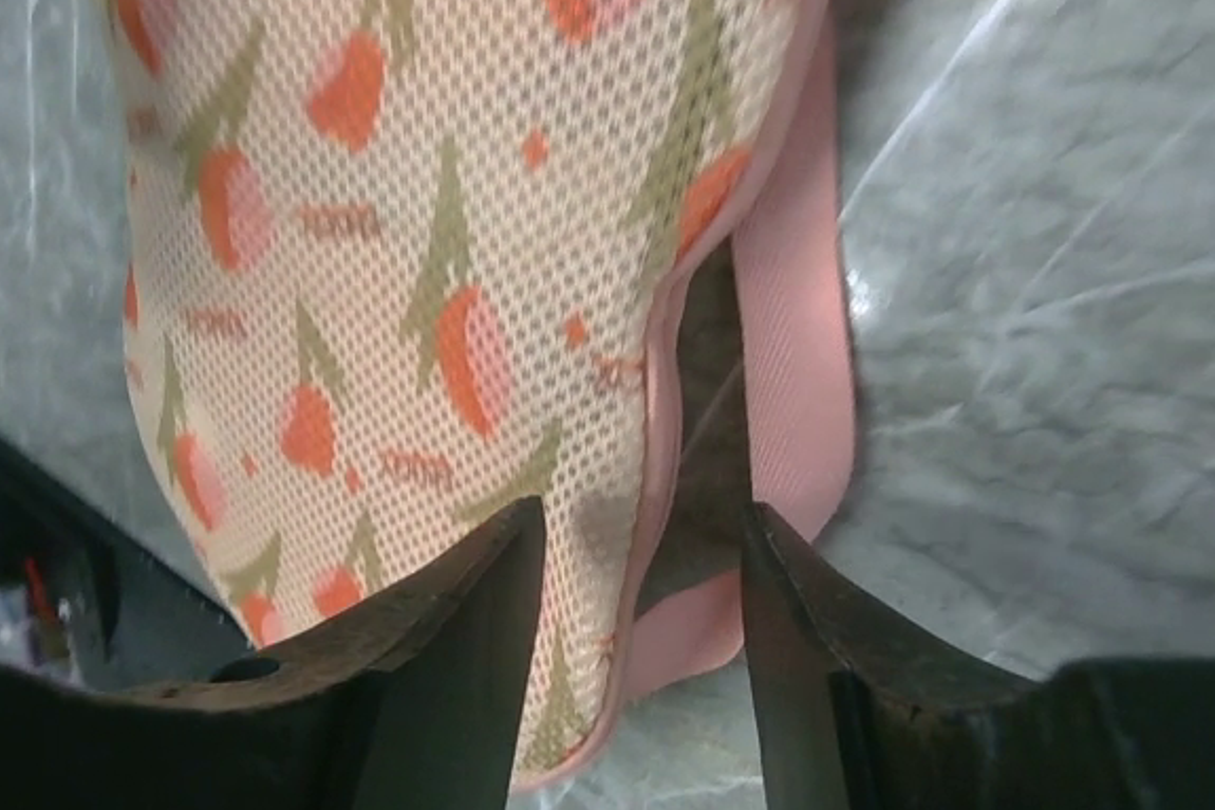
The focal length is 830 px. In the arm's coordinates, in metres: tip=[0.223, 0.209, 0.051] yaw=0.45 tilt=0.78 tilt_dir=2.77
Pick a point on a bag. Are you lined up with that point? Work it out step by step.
Bag: at (446, 155)
Going straight down, the gripper lands at: (648, 512)
Gap right in the picture ≈ -0.040 m
Gap up in the picture ≈ 0.063 m
Picture right, in the arm's axes = (cos(yaw), sin(yaw)) = (cos(0.45), sin(0.45)) = (0.900, 0.435)
Picture up, in the arm's axes = (-sin(yaw), cos(yaw)) = (-0.435, 0.900)
Move = gap right × picture right + gap up × picture up = -0.040 × (0.900, 0.435) + 0.063 × (-0.435, 0.900) = (-0.063, 0.039) m
Target = tip + move = (0.223, 0.209) + (-0.063, 0.039) = (0.160, 0.248) m
Length of the move = √((-0.063)² + 0.039²) = 0.074 m
Lined up (within 0.02 m)? 0.074 ≥ 0.02, so no
